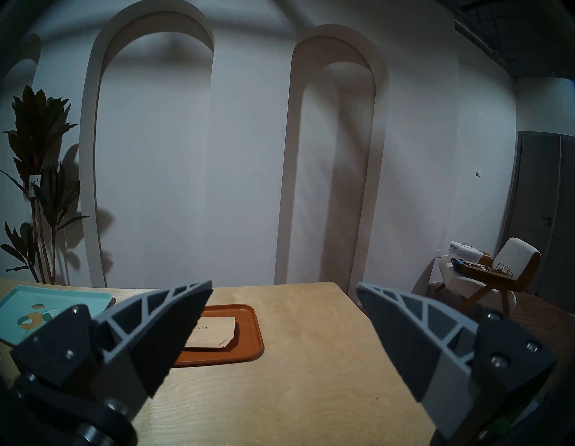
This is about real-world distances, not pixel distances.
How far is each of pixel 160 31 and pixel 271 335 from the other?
6.293 ft

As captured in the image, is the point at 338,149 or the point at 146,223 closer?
the point at 146,223

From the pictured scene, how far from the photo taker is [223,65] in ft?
4.088

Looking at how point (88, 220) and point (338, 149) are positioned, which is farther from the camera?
point (338, 149)

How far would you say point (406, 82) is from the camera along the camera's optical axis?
1.587 meters

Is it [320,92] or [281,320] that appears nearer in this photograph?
[281,320]

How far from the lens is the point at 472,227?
8.095 feet

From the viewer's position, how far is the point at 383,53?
1486mm

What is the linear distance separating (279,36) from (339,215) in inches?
55.70

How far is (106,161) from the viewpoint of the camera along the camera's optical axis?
1.327 m

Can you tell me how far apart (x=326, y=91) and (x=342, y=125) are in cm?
29.3

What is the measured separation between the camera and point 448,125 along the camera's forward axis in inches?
70.21

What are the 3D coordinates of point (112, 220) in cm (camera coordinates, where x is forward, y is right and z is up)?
(142.4, -122.6, 1.0)

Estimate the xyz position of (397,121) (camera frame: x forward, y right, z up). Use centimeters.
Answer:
(163.8, 90.2, 80.5)

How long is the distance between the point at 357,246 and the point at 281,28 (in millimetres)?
1793

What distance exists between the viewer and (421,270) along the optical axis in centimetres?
206.2

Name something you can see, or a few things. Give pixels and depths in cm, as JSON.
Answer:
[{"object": "orange-brown tray", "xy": [242, 351], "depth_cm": 40.4}]

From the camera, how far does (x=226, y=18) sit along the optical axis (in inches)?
46.10
